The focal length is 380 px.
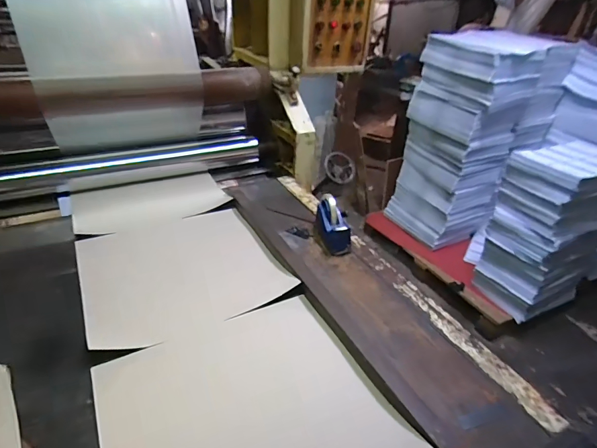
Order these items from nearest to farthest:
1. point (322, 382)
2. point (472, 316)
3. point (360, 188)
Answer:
point (322, 382)
point (472, 316)
point (360, 188)

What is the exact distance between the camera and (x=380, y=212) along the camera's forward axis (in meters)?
2.642

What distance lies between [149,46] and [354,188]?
6.113ft

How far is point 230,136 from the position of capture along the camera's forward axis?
4.801 ft

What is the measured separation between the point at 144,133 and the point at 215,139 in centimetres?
25.1

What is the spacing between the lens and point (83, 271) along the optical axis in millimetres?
921

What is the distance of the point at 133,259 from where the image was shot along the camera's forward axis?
979 mm

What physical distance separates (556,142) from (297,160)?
6.236 feet

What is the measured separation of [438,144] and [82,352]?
198.0cm

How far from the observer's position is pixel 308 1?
4.219 ft

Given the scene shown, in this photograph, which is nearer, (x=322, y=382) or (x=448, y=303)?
(x=322, y=382)

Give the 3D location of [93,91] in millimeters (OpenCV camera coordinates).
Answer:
(-585, -376, 1132)

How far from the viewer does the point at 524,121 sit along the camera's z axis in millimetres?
2145

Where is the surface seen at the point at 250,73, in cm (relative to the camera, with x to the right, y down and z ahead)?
(-15.1, -48.3, 126.4)

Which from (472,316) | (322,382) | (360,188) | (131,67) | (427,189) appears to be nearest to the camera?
(322,382)

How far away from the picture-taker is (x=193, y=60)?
1178mm

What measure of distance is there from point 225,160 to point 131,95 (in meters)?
0.392

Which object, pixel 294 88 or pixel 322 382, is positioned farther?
pixel 294 88

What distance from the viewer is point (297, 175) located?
57.08 inches

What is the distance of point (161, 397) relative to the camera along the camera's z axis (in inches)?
27.65

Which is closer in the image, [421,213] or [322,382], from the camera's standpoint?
[322,382]

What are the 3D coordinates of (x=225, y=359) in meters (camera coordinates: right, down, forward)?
(-0.150, 0.281, 0.768)

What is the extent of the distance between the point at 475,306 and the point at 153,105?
5.598 ft
